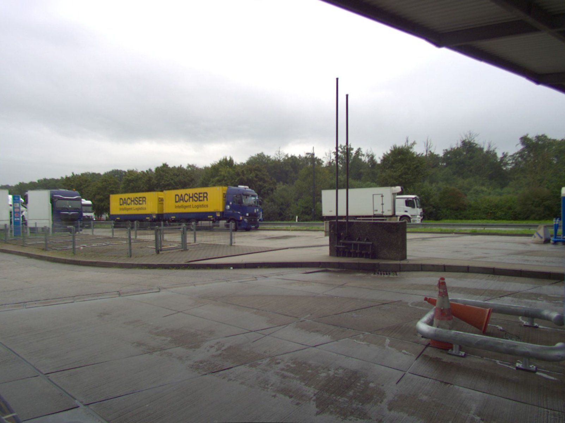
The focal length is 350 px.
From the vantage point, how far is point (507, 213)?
3926 centimetres

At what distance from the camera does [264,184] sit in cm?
5614

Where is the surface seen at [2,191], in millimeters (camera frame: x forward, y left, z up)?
(20458, 17079, 1185)

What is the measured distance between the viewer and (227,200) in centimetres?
3116

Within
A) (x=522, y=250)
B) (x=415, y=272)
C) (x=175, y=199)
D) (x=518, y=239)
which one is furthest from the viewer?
(x=175, y=199)

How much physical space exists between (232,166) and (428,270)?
4964 cm

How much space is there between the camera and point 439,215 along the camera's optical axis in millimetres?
42324

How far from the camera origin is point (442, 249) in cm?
1474

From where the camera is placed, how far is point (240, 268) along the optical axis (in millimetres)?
9418

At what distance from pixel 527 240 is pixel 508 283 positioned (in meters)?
13.2

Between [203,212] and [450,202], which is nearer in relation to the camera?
[203,212]

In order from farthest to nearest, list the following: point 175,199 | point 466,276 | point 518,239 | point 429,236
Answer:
point 175,199
point 429,236
point 518,239
point 466,276

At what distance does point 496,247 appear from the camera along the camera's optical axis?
49.8ft

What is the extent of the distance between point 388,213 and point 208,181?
96.2 feet

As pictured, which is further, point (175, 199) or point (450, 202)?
point (450, 202)

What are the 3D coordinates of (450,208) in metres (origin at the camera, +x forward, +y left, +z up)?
(42.02, -19.30, 0.39)

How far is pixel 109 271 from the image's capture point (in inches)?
374

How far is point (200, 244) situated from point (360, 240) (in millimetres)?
7521

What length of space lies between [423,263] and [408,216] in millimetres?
27817

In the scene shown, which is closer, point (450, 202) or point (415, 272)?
point (415, 272)

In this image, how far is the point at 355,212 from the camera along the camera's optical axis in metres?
37.8

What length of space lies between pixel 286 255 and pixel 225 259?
2126 millimetres

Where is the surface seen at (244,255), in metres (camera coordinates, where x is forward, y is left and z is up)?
(11.29, 1.25, -1.38)
